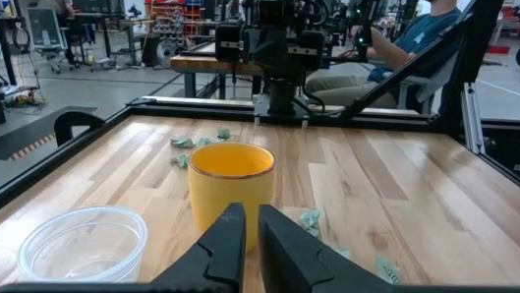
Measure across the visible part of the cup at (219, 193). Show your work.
Actual size ≈ 7.7 cm
Edge pixels: (189, 190), (270, 200)
Size in the image = sqrt((270 - 189)^2 + (200 - 190)^2) = 82 px
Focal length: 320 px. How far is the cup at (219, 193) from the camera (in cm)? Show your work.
Distance from the camera = focal length * actual size / size in the image = 320 * 7.7 / 82 = 30.0 cm
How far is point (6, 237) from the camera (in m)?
0.358
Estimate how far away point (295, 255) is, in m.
0.071
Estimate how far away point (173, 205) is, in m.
0.424
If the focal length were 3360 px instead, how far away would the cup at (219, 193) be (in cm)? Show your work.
Distance from the camera = focal length * actual size / size in the image = 3360 * 7.7 / 82 = 315.5 cm
